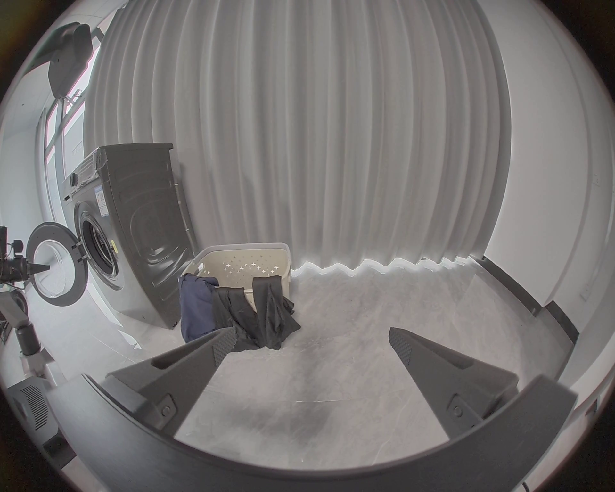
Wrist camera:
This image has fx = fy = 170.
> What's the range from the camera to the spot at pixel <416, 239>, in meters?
Around 1.016 meters
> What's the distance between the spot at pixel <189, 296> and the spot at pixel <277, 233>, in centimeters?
Around 62.7 centimeters
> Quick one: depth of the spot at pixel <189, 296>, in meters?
Around 0.435 meters
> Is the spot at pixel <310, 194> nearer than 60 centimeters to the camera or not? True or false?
False
